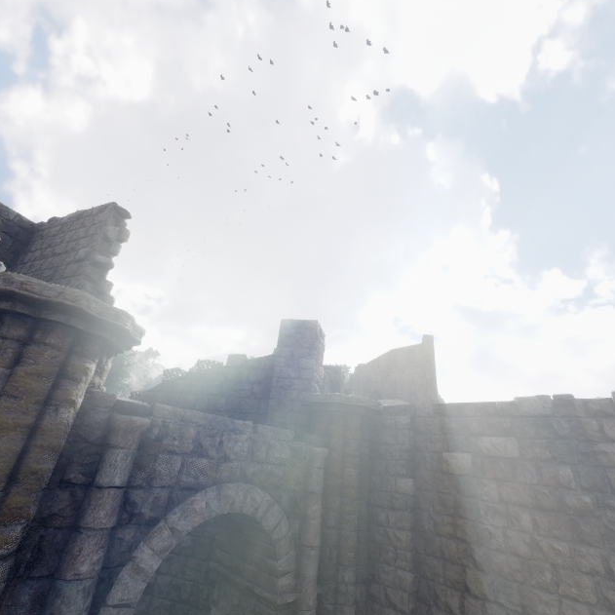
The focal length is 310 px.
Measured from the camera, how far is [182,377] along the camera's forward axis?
36.3ft

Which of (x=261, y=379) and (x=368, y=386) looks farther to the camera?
(x=368, y=386)

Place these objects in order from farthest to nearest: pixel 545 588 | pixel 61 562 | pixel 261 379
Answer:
pixel 261 379 → pixel 545 588 → pixel 61 562

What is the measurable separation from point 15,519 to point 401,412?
7.79 meters

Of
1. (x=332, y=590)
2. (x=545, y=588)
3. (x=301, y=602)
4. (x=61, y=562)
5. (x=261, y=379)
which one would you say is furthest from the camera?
(x=261, y=379)

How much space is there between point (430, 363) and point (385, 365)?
578 centimetres

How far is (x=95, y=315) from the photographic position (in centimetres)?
434

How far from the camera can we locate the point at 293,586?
6.31 m

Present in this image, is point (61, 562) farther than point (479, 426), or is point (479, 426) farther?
point (479, 426)

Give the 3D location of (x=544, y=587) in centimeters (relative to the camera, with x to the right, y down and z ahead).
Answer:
(409, 484, 537)

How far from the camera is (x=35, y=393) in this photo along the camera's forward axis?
389 cm

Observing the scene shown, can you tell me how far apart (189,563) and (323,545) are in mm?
4047

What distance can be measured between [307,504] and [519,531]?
13.8 feet

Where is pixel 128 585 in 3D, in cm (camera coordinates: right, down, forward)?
(-252, 391, 440)

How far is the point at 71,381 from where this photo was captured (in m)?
4.26

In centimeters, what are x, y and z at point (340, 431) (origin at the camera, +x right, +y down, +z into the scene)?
(88, 328, 821)

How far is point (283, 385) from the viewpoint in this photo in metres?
9.72

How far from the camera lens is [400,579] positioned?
673 cm

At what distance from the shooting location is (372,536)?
7.53 metres

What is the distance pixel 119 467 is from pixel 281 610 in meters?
4.55

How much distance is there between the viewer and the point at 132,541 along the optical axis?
4587mm

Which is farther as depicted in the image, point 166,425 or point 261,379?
point 261,379

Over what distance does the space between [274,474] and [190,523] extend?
6.23 ft
